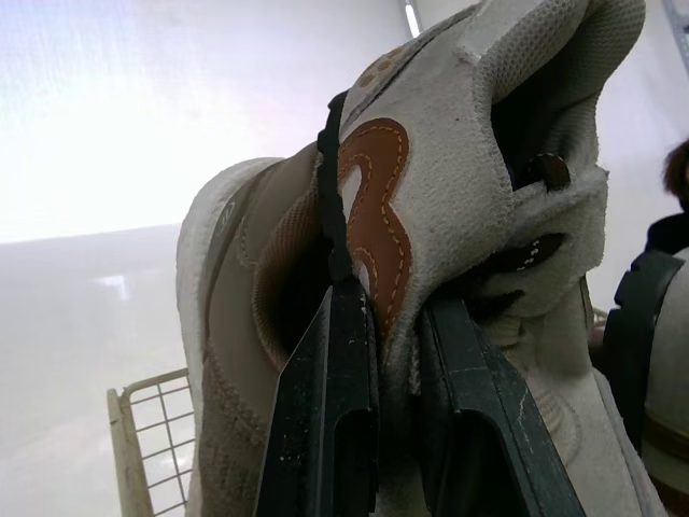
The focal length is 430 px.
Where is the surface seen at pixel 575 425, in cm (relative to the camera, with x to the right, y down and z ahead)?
(5.3, 4.0, 9.8)

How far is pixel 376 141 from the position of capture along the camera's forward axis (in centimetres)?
8.9

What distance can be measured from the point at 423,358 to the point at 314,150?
7.1cm

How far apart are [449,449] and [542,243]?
45mm

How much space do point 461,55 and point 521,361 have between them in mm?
66

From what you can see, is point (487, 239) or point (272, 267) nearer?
point (487, 239)

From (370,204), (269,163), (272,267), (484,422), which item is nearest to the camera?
(484,422)

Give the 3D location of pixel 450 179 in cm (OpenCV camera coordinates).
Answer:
(1.8, -1.3, 7.2)

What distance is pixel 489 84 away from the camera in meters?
0.075

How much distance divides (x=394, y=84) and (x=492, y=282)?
0.153 feet

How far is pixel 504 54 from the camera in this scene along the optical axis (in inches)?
2.95

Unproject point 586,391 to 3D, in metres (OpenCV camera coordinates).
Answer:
(0.057, 0.033, 0.101)

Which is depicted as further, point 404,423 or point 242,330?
point 242,330

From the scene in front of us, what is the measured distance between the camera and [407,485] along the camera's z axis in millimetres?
76

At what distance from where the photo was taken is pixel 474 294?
8.5 centimetres

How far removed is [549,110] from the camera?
0.090m

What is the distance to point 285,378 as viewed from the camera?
6.6 cm

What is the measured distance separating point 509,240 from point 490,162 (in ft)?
0.057

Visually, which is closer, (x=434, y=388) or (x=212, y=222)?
(x=434, y=388)

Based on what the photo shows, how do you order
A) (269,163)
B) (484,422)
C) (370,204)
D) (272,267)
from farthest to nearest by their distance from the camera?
(269,163) > (272,267) > (370,204) > (484,422)

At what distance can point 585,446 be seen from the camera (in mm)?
97

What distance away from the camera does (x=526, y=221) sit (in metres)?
0.078

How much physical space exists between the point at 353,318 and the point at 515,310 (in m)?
0.039
